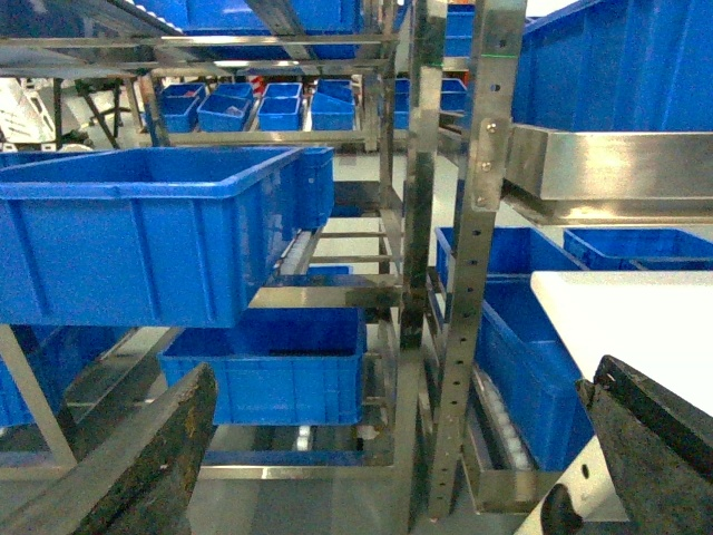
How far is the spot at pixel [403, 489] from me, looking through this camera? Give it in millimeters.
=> 913 mm
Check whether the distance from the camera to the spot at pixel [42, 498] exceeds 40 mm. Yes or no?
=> yes
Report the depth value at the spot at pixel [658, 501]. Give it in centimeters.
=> 8.2 cm
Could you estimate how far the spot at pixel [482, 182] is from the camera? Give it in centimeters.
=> 62.8 cm
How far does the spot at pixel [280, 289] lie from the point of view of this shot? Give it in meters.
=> 0.672 m
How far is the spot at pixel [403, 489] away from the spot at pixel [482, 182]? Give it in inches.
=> 25.1 in
